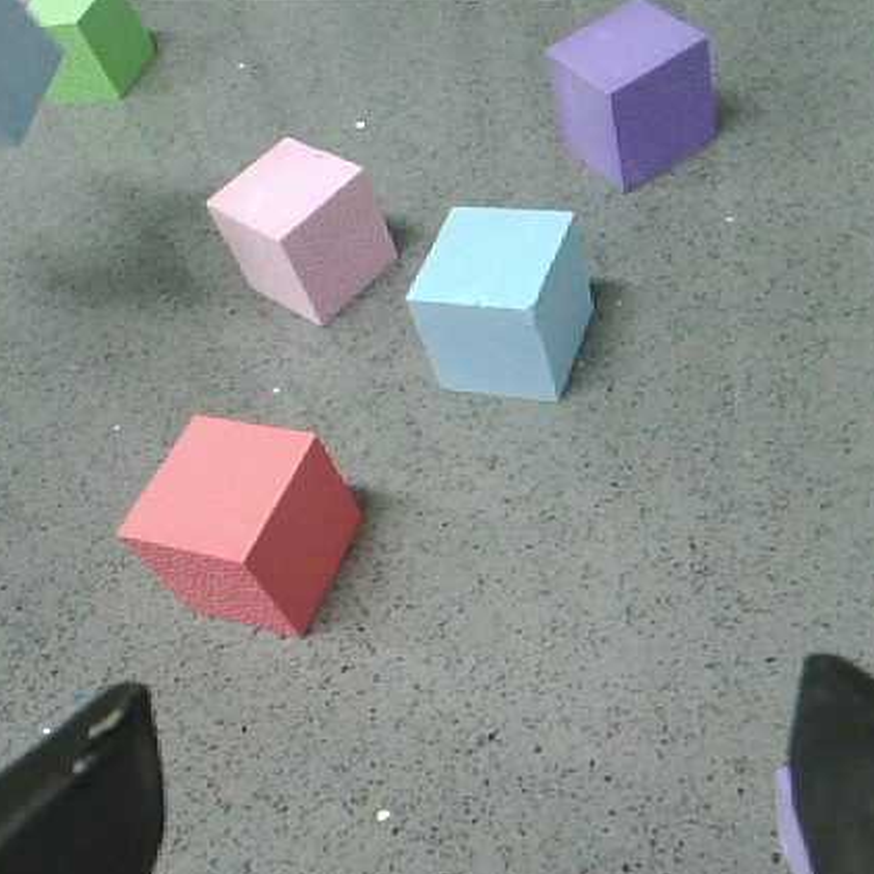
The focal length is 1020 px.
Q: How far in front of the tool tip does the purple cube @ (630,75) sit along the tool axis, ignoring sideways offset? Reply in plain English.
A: The purple cube @ (630,75) lies ahead of the gripper tips, along the gripper axis, by 43.5 cm.
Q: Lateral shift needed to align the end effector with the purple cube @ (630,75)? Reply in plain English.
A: Taken left-right from the claw, the purple cube @ (630,75) is located 7.4 cm to the right.
